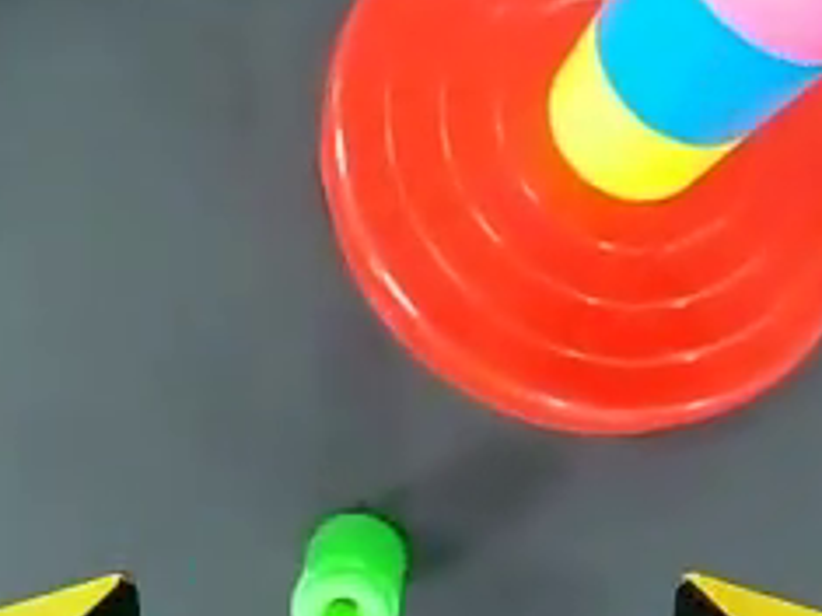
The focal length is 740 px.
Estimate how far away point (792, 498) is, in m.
0.21
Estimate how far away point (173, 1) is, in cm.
21.4
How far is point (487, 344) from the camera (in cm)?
18.5
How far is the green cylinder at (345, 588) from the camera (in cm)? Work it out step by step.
True size ≈ 2.5 cm
Edge pixels: (295, 578), (404, 600)
Apparent size = √((404 − 295)² + (600 − 578)²) = 111 px
Depth = focal length × true size ÷ apparent size = 740 × 2.5 ÷ 111 = 16.7 cm
